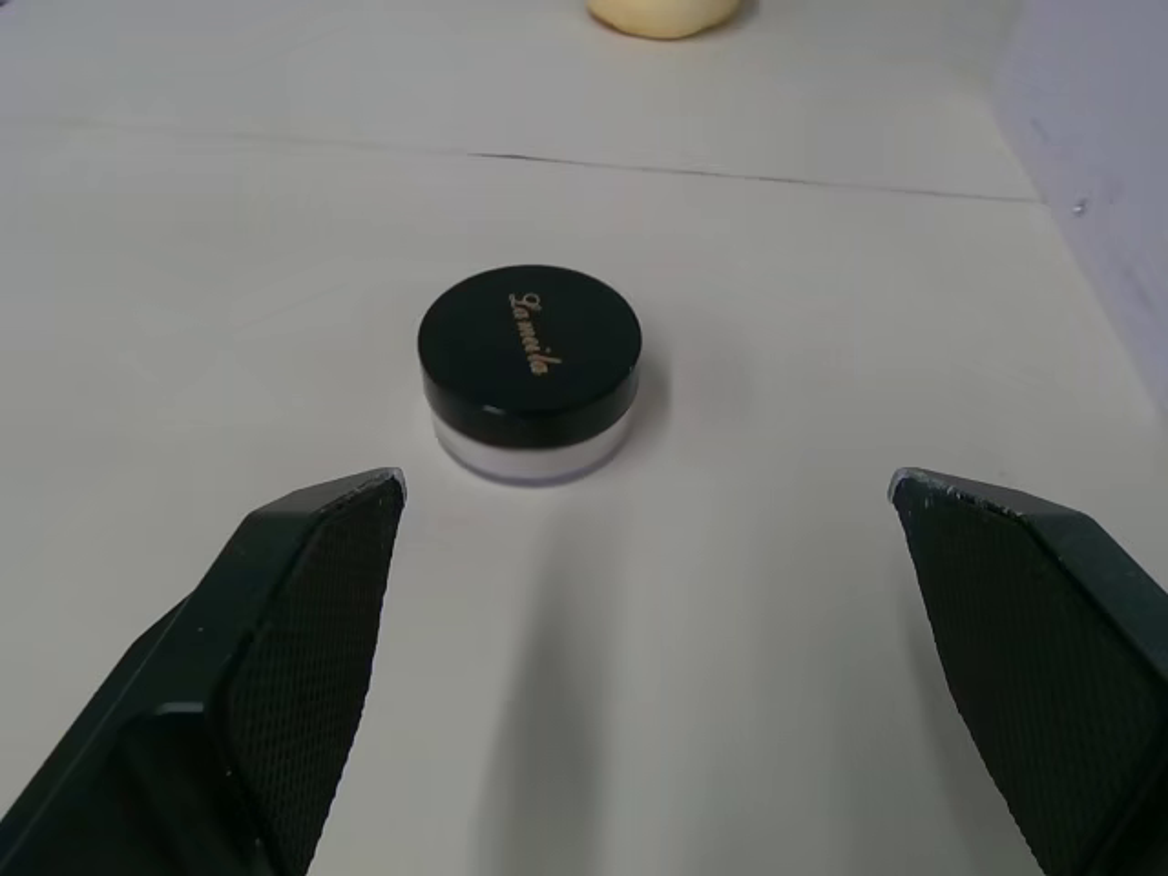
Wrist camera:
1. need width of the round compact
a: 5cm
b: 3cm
a
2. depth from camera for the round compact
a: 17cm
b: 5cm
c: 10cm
a
